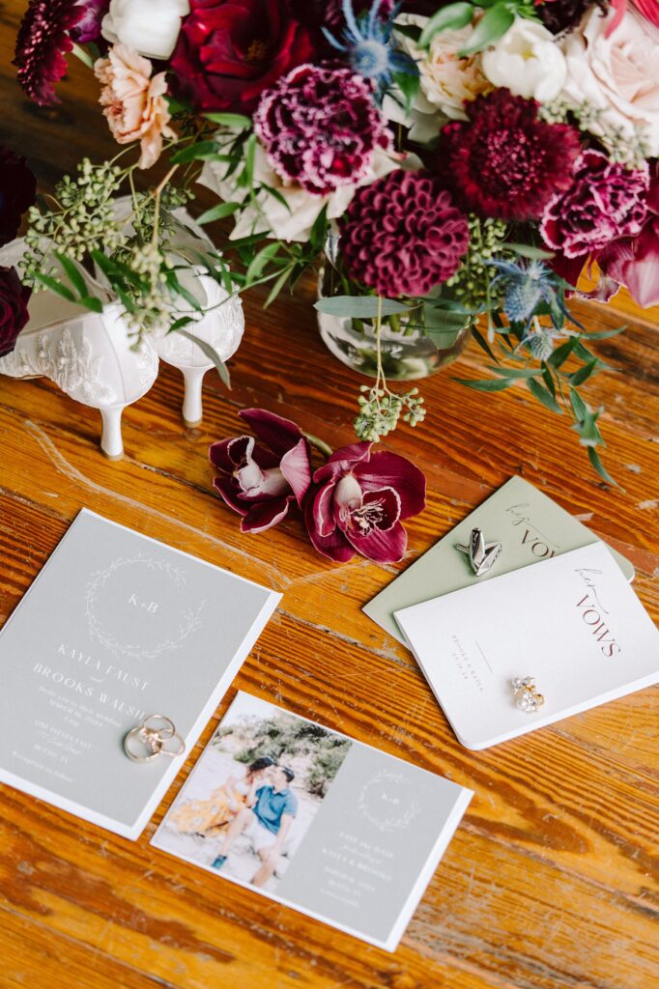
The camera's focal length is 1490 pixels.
Operator: Estimate depth: the sage green vow book at 498,524.
a: 55.2 cm
b: 94.3 cm
c: 161.0 cm
Robot: b
Operator: Could you estimate how far the gray photo card at 315,819 is from the camera?
a: 24.3 cm
b: 159.0 cm
c: 85.0 cm
d: 45.4 cm
Robot: c
Operator: What's the 3D distance the gray photo card at 315,819 to the glass vase at 393,339?
a: 29.6 cm
b: 50.7 cm
Robot: a
Operator: What's the camera's distance to the white rose at 292,196?
a: 37.2 cm
b: 74.1 cm
Robot: b
Operator: Is the camera more than 50 cm away from the glass vase?
a: No
b: Yes
Robot: b
Operator: distance from camera to point 415,36?
a: 127.4 cm
b: 72.0 cm
Robot: b
Operator: Can you measure the sage green vow book at 498,524 to the white rose at 292,196?
a: 9.3 cm
b: 51.4 cm
c: 29.0 cm
d: 16.4 cm
Robot: c
Operator: Verify: point 206,494 has smaller depth from the camera than point 555,82.
a: No
b: Yes
Robot: a
